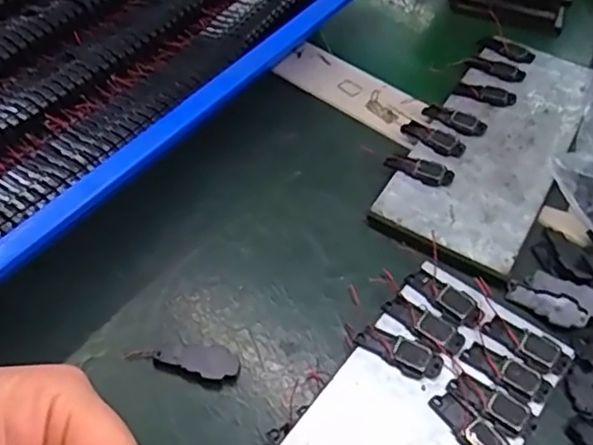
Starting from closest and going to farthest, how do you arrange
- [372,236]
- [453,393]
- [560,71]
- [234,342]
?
[453,393], [234,342], [372,236], [560,71]

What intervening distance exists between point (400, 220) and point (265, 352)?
0.340ft

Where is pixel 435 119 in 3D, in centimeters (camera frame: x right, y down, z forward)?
(8.7, -6.4, 38.8)

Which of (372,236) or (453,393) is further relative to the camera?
(372,236)

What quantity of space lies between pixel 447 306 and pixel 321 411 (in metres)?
0.079

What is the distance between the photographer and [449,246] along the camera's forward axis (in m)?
0.332

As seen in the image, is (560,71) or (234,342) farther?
(560,71)

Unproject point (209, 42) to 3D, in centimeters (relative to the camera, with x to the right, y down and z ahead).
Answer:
(-5.5, -11.3, 39.2)

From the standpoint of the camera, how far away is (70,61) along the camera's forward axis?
0.383m

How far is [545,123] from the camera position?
0.392m

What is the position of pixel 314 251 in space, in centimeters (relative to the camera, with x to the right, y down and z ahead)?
(1.0, 1.5, 33.6)

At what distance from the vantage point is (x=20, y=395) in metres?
0.204

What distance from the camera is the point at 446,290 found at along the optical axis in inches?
11.82

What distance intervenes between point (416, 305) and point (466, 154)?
117mm

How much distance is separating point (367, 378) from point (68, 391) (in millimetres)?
128

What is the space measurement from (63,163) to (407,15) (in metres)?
0.286

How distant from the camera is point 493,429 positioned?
0.855 feet

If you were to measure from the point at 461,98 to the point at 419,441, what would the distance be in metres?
0.229

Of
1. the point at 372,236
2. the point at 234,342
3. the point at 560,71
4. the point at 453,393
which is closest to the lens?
the point at 453,393

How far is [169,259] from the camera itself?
331 millimetres

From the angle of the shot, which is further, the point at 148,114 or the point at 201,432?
the point at 148,114

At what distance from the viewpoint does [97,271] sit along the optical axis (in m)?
0.318

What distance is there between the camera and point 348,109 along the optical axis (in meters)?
0.407
